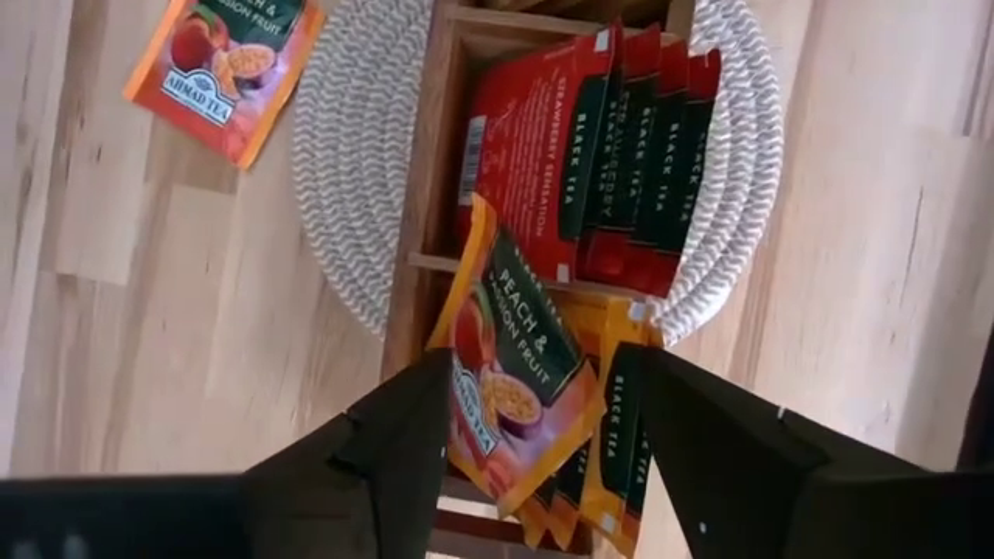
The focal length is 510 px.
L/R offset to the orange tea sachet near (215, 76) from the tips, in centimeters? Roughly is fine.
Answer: Left: 13cm
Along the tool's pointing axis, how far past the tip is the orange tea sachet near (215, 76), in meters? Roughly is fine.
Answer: 0.13m
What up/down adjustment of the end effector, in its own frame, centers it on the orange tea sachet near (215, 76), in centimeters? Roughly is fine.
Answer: Up: 6cm
